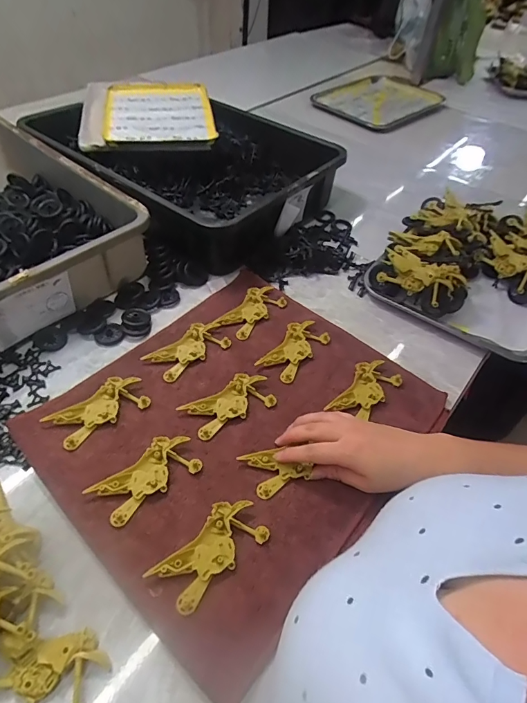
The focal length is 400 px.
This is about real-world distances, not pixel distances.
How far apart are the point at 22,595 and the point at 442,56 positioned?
1823 mm

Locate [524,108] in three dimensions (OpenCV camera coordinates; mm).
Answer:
(763, -708, 1171)

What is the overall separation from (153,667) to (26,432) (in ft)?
0.84

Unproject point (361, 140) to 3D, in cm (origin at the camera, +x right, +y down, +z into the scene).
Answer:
(26.6, -57.3, 109.0)

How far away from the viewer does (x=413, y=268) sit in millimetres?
570

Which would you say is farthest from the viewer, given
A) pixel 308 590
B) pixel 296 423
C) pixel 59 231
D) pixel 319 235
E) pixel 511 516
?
pixel 319 235

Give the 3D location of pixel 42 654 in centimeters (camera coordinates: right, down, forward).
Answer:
(-17.2, 23.6, 31.2)

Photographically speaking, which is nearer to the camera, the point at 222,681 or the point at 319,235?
the point at 222,681

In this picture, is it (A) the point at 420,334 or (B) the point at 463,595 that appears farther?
(A) the point at 420,334

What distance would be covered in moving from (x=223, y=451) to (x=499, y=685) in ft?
0.99

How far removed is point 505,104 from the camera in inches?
46.58

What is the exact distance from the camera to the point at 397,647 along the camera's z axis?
0.21m

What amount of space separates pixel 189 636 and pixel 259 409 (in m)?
0.23

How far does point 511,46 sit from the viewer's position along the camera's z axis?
138.8 cm

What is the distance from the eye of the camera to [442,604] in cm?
22.1

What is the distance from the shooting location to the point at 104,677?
31.0cm

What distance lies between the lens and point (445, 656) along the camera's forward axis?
0.634 feet

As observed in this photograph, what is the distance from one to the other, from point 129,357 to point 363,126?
920 mm

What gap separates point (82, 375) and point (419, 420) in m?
0.41

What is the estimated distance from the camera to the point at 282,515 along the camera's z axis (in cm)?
39.1

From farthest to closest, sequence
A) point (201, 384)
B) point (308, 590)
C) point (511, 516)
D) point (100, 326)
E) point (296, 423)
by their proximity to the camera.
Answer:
point (100, 326) > point (201, 384) > point (296, 423) > point (308, 590) > point (511, 516)

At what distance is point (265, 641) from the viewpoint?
12.76 inches

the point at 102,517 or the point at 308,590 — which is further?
the point at 102,517
